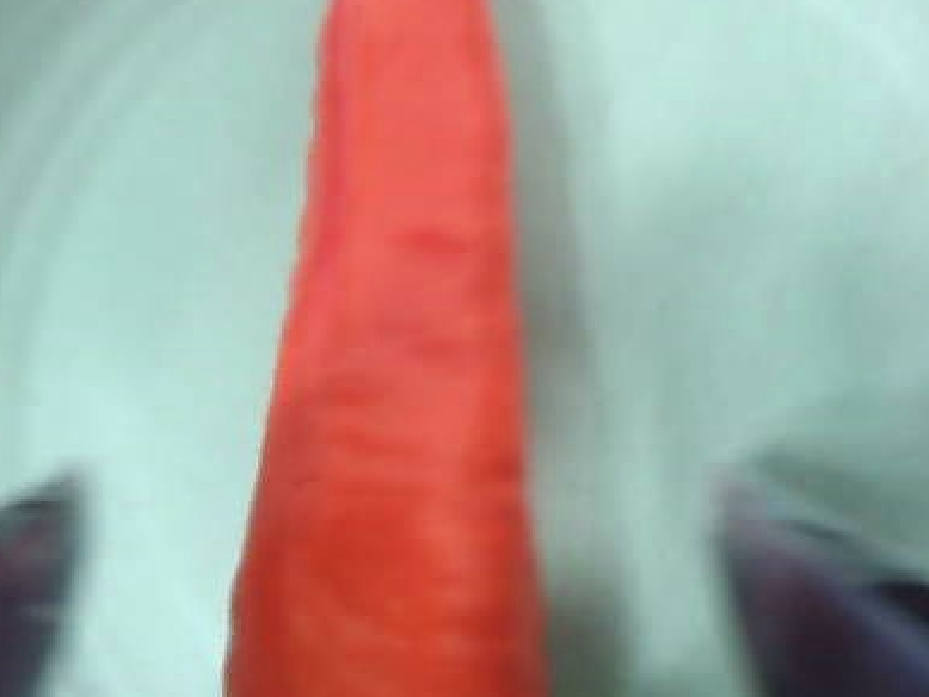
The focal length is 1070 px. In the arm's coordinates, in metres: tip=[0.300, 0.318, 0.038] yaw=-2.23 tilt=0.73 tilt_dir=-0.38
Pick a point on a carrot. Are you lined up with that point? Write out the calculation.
Carrot: pixel (397, 411)
Going straight down, the gripper lands at: (402, 495)
Offset right in the picture ≈ 0.002 m
Offset up in the picture ≈ 0.008 m
Picture right, in the arm's axes = (cos(yaw), sin(yaw)) = (cos(-2.23), sin(-2.23)) = (-0.612, -0.790)
Picture up, in the arm's axes = (-sin(yaw), cos(yaw)) = (0.790, -0.612)
Move = offset right * picture right + offset up * picture up = 0.002 * (-0.612, -0.790) + 0.008 * (0.790, -0.612) = (0.005, -0.006) m
Goal = tip + move = (0.300, 0.318) + (0.005, -0.006) = (0.305, 0.312) m
Distance to move = sqrt(0.005^2 + (-0.006)^2) = 0.008 m
Lined up (within 0.02 m)? 0.008 < 0.02, so yes
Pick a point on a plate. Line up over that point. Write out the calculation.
Plate: pixel (863, 196)
Going straight down, the gripper lands at: (402, 495)
Offset right in the picture ≈ 0.061 m
Offset up in the picture ≈ 0.044 m
Picture right, in the arm's axes = (cos(yaw), sin(yaw)) = (cos(-2.23), sin(-2.23)) = (-0.612, -0.790)
Picture up, in the arm's axes = (-sin(yaw), cos(yaw)) = (0.790, -0.612)
Move = offset right * picture right + offset up * picture up = 0.061 * (-0.612, -0.790) + 0.044 * (0.790, -0.612) = (-0.003, -0.075) m
Goal = tip + move = (0.300, 0.318) + (-0.003, -0.075) = (0.297, 0.243) m
Distance to move = sqrt((-0.003)^2 + (-0.075)^2) = 0.075 m
Lined up to begin with (within 0.02 m)? 0.075 >= 0.02, so no
